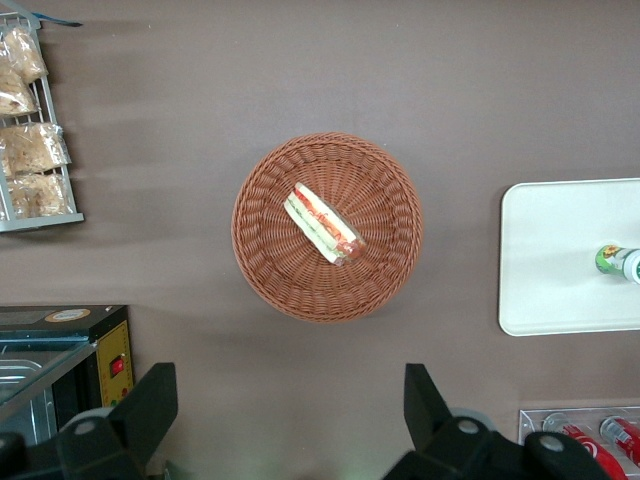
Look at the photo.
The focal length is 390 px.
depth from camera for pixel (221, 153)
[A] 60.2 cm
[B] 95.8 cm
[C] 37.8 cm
[A] 60.2 cm

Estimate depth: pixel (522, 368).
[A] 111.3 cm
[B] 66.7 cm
[B] 66.7 cm

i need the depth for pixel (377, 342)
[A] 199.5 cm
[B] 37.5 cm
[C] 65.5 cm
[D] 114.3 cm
[C] 65.5 cm

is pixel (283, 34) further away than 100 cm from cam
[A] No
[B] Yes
[A] No

